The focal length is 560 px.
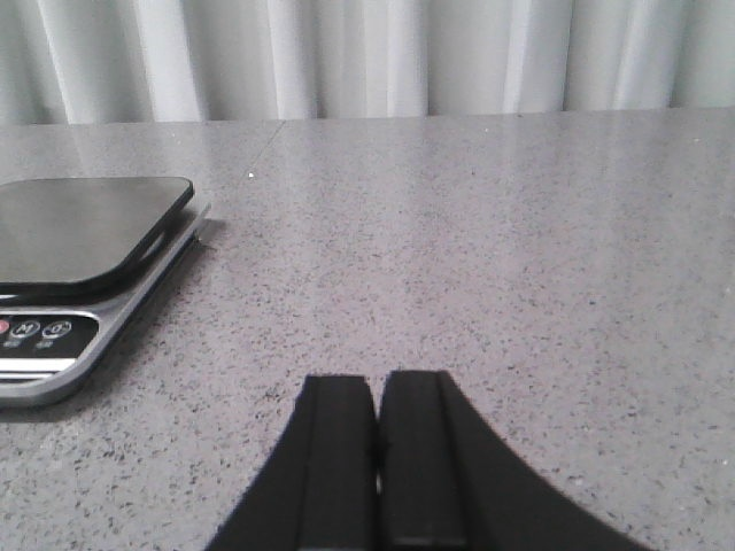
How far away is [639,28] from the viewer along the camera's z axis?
0.614 m

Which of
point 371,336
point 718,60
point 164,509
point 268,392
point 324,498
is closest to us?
point 324,498

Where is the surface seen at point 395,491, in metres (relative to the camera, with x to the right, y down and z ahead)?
(0.005, 0.034, 0.084)

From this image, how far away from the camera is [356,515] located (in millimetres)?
77

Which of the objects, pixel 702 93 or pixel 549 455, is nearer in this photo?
pixel 549 455

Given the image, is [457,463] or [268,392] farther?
[268,392]

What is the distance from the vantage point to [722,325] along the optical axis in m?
0.277

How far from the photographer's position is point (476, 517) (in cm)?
7.6

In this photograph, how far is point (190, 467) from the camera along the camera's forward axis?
0.211 m

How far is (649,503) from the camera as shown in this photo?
0.190 m

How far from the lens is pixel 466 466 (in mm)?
83

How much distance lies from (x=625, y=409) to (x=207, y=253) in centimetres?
25.7

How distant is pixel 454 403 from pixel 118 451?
0.168 metres

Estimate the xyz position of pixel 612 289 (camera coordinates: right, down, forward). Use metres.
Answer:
(0.136, 0.015, 0.310)

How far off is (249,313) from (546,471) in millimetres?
166

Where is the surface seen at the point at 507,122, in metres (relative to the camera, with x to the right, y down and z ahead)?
(0.159, -0.156, 0.631)

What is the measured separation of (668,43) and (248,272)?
1.797 ft

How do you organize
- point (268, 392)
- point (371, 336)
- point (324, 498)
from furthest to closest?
point (371, 336)
point (268, 392)
point (324, 498)

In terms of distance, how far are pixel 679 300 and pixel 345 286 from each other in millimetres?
177

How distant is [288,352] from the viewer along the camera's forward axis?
26.9cm

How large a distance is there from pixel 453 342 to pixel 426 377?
16.3cm

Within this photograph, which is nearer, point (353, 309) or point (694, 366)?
point (694, 366)

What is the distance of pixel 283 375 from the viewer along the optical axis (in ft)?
0.837
